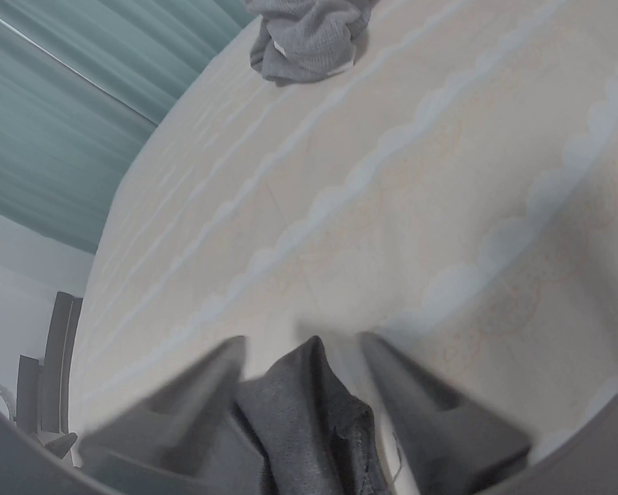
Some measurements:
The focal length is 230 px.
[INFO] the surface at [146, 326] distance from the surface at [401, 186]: 28.4 centimeters
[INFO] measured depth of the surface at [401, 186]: 10.7 centimeters
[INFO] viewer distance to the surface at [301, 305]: 12.0 centimeters
